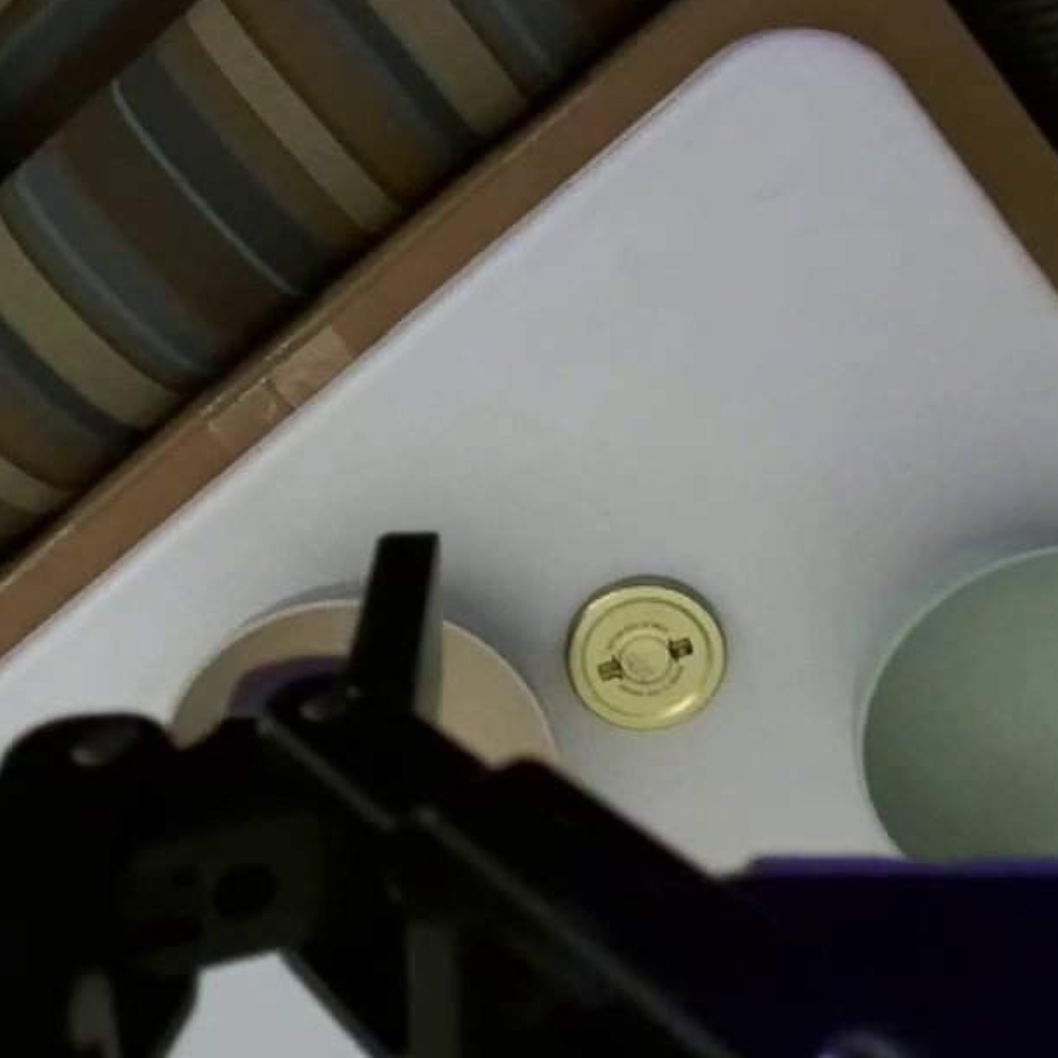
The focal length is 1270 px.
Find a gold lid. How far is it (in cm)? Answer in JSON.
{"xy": [647, 655], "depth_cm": 53.8}
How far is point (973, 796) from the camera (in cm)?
52.2
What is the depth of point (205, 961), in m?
0.114
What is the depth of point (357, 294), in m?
0.544
